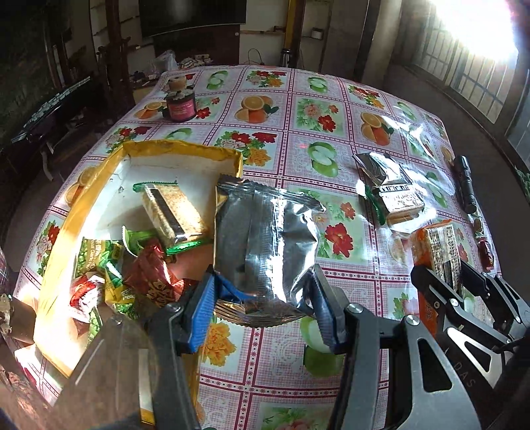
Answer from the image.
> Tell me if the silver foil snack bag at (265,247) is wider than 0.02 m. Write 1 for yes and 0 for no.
1
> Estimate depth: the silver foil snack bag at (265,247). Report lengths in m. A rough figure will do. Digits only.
0.10
